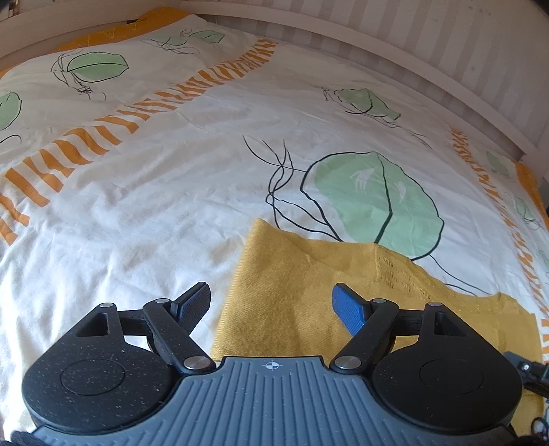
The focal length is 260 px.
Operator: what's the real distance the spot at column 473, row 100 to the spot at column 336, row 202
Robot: roughly 103.5 centimeters
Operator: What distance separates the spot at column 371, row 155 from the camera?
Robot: roughly 45.4 centimeters
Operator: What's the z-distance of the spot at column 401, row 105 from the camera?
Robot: roughly 78.2 centimeters
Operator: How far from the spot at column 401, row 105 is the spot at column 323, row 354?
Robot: roughly 93.7 centimeters
